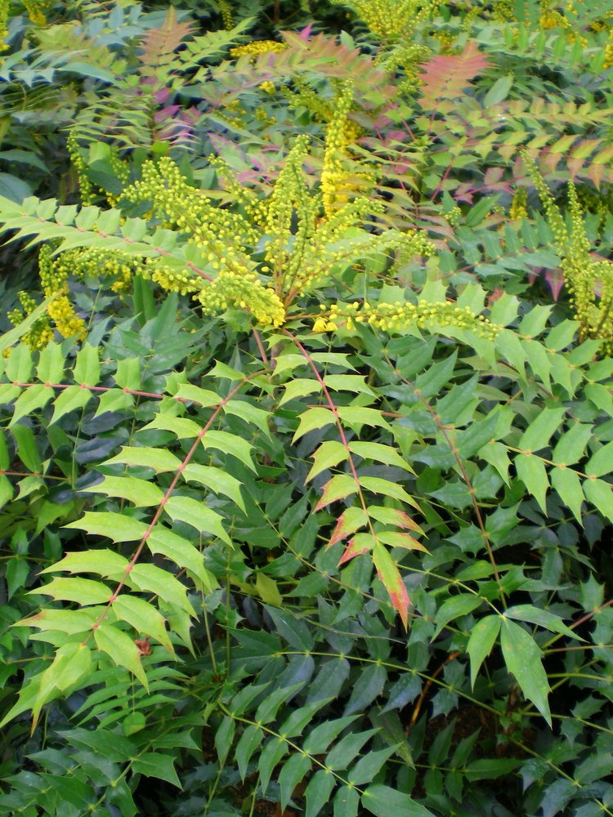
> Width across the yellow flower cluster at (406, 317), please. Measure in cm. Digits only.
2.3
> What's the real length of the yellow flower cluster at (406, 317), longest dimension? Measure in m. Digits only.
0.160
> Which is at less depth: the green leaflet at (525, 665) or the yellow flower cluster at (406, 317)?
green leaflet
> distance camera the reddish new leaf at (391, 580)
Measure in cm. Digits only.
57.5
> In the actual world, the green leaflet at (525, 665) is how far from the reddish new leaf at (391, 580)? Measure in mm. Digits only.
119
